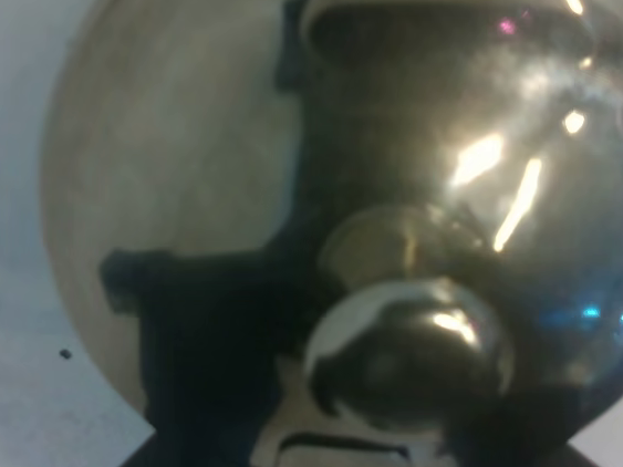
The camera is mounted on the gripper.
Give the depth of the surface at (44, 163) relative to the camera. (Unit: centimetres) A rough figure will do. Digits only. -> 17
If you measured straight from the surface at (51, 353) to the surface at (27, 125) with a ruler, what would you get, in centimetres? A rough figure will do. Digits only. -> 7
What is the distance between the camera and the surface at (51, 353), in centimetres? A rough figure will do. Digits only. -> 20
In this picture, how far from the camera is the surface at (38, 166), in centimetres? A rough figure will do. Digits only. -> 18
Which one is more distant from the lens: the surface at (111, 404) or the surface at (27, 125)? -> surface at (111, 404)
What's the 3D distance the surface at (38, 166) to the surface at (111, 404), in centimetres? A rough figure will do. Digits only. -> 8
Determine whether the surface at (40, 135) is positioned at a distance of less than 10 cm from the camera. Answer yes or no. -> No.
